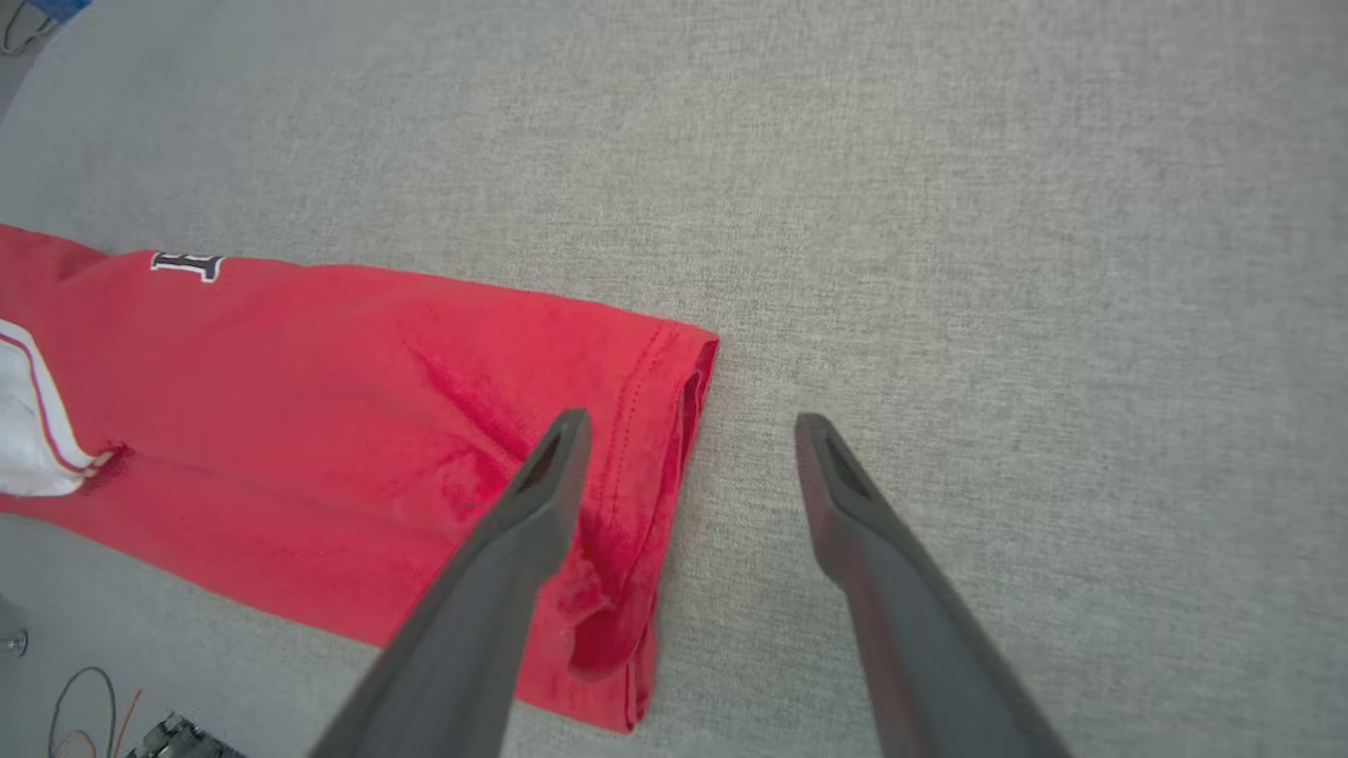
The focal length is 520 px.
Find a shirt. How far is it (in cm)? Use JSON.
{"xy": [317, 422], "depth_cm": 17.9}
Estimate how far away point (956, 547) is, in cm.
13.8
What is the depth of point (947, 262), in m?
0.15
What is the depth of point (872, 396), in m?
0.15
